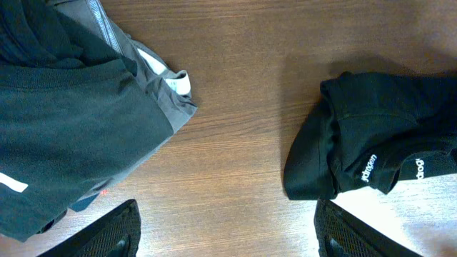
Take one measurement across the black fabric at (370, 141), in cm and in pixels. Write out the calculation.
Physical size ≈ 15.5 cm
Endpoints: (370, 73), (370, 185)
Apparent size = 185 − 73 = 112 px
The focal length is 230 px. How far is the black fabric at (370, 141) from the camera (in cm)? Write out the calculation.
Distance = focal length × physical size / apparent size = 230 × 15.5 / 112 = 31.8 cm
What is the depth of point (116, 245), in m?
0.077
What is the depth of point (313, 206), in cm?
36.4
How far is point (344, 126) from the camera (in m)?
0.287
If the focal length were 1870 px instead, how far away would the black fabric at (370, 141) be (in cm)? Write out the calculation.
Distance = focal length × physical size / apparent size = 1870 × 15.5 / 112 = 258.8 cm
